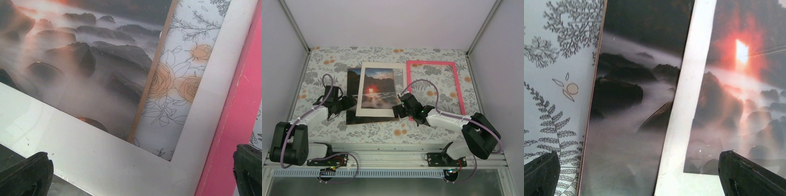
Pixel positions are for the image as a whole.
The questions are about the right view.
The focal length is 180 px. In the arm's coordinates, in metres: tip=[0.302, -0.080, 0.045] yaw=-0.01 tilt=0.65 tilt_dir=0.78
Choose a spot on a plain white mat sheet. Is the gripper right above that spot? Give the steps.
Plain white mat sheet: pixel (679, 102)
Where the gripper would land: (616, 146)
Gap right in the picture ≈ 0.057 m
Gap up in the picture ≈ 0.031 m
Picture right, in the arm's axes = (cos(yaw), sin(yaw)) = (cos(-0.01), sin(-0.01)) = (1.000, -0.010)
Picture up, in the arm's axes = (-sin(yaw), cos(yaw)) = (0.010, 1.000)
Move = gap right × picture right + gap up × picture up = 0.057 × (1.000, -0.010) + 0.031 × (0.010, 1.000) = (0.057, 0.030) m
New position = tip + move = (0.302, -0.080) + (0.057, 0.030) = (0.359, -0.050) m
Length of the move = √(0.057² + 0.030²) = 0.064 m
Lined up (within 0.02 m)? 0.064 ≥ 0.02, so no
